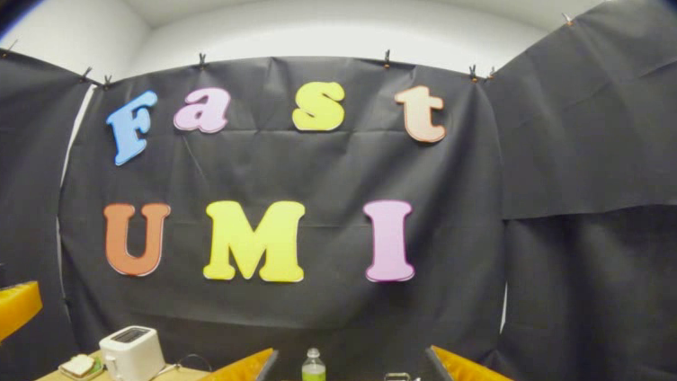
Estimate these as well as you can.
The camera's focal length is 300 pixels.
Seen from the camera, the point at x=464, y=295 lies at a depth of 91.1 centimetres.
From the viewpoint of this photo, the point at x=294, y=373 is 86.3 centimetres away.
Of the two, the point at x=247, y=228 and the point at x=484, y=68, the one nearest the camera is the point at x=247, y=228.
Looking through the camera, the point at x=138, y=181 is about 90.2 centimetres away.
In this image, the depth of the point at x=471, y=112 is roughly 108.6 centimetres.
